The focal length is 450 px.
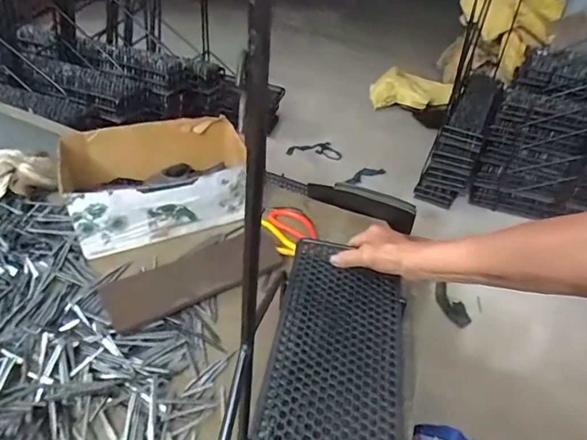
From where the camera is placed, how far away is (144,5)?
1672 mm

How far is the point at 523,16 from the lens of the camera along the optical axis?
2.160m

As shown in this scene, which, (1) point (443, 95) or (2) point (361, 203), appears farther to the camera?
(1) point (443, 95)

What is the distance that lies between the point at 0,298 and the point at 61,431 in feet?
0.760

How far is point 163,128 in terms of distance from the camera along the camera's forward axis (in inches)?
31.63

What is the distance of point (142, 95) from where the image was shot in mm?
1380

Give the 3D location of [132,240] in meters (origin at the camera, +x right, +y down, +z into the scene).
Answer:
(-0.248, 0.031, 0.697)

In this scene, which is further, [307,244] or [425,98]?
[425,98]

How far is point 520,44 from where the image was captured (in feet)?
7.415

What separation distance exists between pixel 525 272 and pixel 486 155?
135.4cm

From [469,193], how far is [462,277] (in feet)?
4.421

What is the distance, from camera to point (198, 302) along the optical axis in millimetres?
626

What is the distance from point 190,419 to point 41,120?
2.602 feet

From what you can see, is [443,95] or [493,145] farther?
[443,95]

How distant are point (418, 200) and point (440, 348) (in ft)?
2.338

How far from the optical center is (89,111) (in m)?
1.175

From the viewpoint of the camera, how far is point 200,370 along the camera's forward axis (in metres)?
0.559

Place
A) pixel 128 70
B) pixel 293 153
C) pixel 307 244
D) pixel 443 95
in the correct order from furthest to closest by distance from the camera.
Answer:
1. pixel 443 95
2. pixel 293 153
3. pixel 128 70
4. pixel 307 244

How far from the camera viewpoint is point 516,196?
170.0 centimetres

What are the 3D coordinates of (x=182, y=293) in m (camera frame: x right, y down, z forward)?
(-0.155, 0.103, 0.631)

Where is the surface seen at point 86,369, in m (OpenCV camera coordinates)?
(-0.235, 0.170, 0.514)

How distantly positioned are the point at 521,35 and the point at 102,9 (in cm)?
192.8

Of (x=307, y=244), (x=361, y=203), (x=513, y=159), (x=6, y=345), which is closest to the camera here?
(x=6, y=345)
